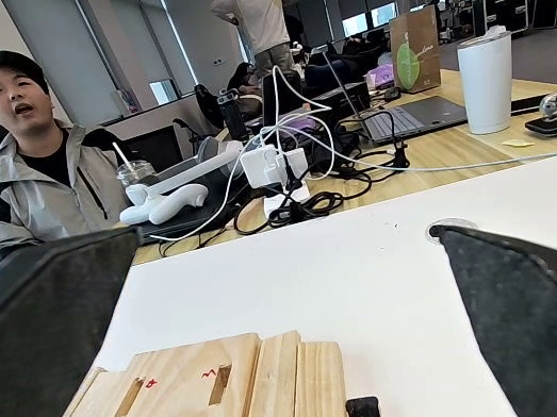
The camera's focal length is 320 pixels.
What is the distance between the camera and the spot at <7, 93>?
approx. 85 centimetres
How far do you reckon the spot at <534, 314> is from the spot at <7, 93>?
approx. 112 centimetres
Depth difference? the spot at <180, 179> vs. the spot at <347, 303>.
approx. 39 centimetres
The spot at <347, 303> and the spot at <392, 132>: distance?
approx. 56 centimetres
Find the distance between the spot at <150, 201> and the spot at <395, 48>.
approx. 107 centimetres
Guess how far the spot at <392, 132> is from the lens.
approx. 77 centimetres
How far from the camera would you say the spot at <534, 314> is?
approx. 6 centimetres
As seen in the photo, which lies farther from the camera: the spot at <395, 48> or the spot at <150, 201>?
the spot at <395, 48>
